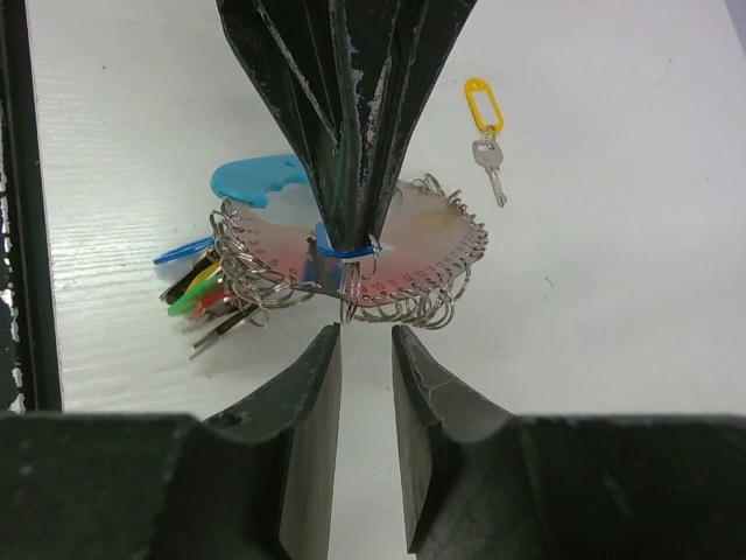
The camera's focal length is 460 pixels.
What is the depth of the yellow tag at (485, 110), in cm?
36.2
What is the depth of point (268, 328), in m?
0.25
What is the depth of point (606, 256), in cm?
36.3
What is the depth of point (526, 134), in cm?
35.9
